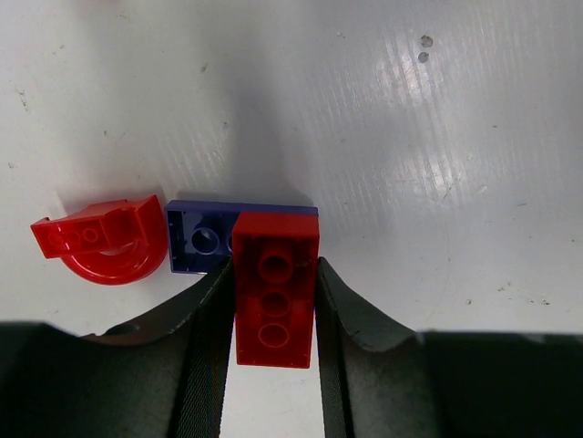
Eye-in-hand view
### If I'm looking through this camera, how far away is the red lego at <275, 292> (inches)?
5.4

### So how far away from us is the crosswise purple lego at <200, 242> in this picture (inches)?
6.2

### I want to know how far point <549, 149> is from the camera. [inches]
5.7

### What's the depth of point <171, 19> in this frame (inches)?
5.2

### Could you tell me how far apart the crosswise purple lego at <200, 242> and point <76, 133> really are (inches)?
2.7

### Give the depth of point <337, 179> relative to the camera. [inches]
6.0

